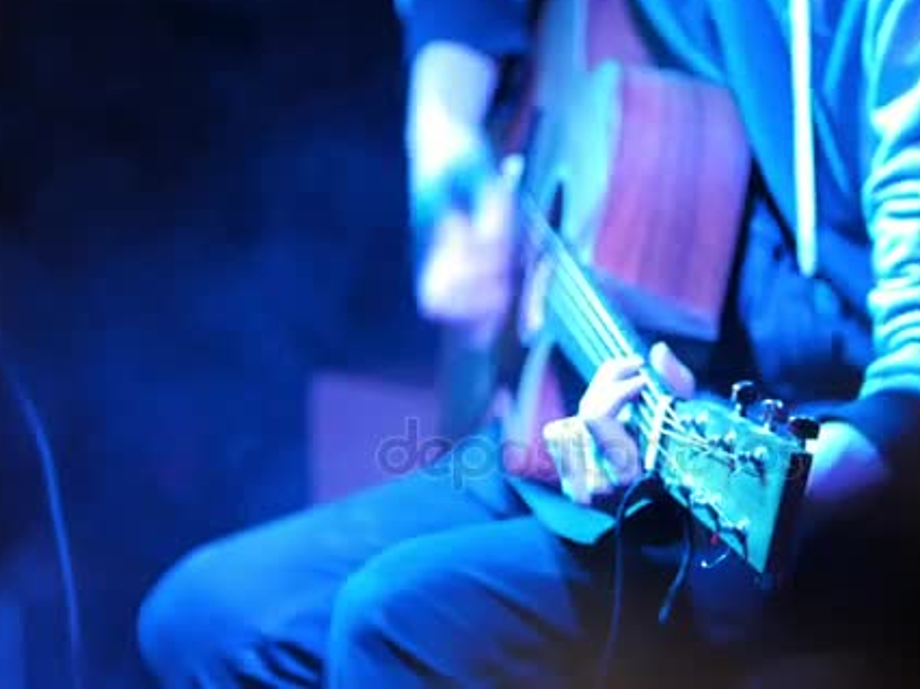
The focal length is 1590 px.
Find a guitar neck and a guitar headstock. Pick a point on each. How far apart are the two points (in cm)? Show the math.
Guitar neck: at (586, 312), depth ≈ 162.6 cm
Guitar headstock: at (737, 471), depth ≈ 138.6 cm
Offset in the image plane ≈ 19.3 cm
Depth offset = 162.6 - 138.6 = 24.0 cm
Total distance = √(offset in the image plane² + depth offset²) = √(19.3² + 24.0²) = 30.8 cm
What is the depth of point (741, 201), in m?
1.62
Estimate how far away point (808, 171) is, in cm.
156.0
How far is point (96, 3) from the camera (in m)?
2.04
